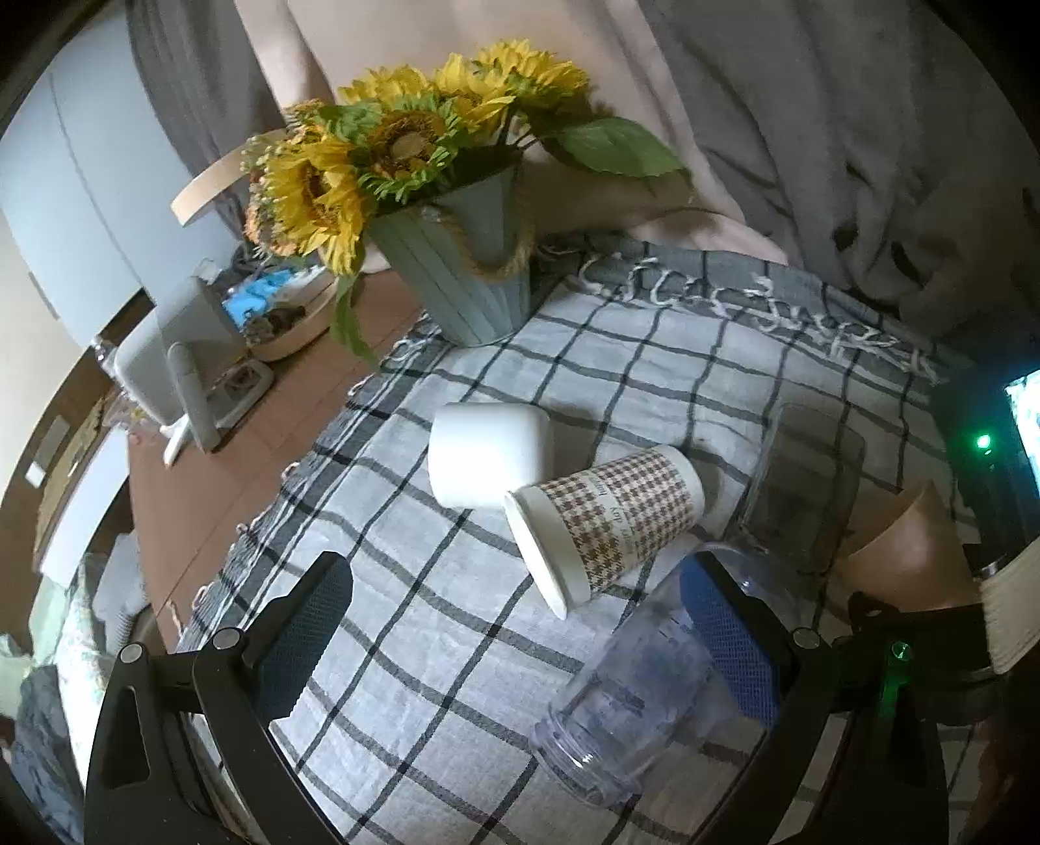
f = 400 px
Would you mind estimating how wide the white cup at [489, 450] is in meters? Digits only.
0.071

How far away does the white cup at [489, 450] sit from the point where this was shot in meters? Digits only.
0.221

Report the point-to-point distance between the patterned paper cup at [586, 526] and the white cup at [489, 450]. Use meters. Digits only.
0.074

